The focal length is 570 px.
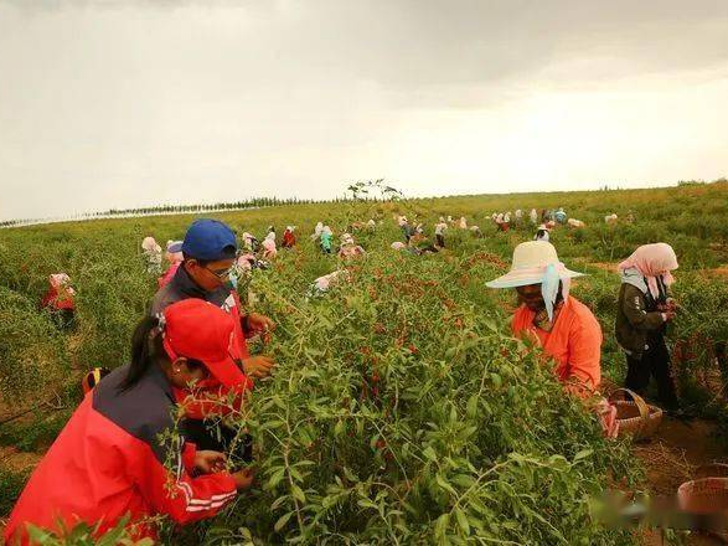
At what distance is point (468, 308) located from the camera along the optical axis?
184 centimetres

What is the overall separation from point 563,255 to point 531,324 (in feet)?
46.2

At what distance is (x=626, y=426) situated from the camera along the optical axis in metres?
4.04

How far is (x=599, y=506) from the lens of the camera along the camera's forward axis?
127cm

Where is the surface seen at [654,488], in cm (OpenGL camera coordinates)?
(199, -147, -393)

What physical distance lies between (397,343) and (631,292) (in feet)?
11.8

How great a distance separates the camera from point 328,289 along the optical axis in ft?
7.44

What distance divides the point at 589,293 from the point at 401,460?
24.6 feet

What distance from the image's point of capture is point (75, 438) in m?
1.74

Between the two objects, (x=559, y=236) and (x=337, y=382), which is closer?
(x=337, y=382)

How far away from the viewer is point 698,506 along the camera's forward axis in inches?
139

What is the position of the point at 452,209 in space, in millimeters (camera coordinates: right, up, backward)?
(5578, 4050, -36125)

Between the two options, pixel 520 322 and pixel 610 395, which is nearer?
pixel 520 322

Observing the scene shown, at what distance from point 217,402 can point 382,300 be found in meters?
0.63

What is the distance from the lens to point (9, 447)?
5.14 meters

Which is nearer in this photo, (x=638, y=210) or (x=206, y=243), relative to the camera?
(x=206, y=243)

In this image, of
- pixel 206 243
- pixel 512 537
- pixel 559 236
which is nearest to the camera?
pixel 512 537

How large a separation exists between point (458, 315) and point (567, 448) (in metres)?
0.52

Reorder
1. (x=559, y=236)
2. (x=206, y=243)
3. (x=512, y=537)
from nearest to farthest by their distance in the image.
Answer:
(x=512, y=537) → (x=206, y=243) → (x=559, y=236)

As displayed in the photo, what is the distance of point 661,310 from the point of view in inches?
179

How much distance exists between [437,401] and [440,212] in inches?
1192

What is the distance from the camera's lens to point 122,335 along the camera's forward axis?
5.65m

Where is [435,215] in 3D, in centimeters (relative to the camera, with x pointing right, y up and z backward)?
(341, 274, -2701)
